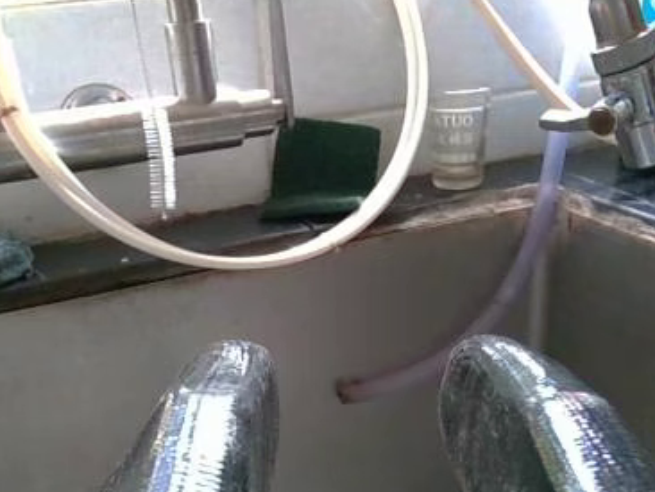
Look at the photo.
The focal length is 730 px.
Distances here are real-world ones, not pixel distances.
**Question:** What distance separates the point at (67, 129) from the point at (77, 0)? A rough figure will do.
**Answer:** Approx. 0.09 m

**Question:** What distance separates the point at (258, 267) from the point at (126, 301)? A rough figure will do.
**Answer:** Approx. 0.07 m

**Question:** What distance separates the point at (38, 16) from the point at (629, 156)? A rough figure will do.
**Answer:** Approx. 0.30 m

